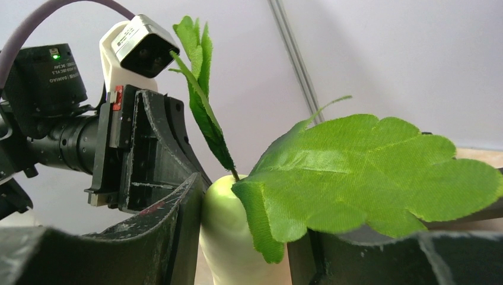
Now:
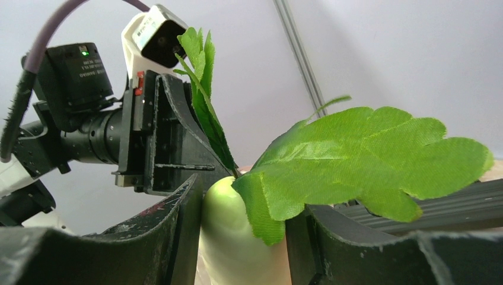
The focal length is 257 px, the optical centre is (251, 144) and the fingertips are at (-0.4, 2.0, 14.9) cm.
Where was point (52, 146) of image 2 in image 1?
[17, 150]
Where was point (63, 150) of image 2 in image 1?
[30, 153]
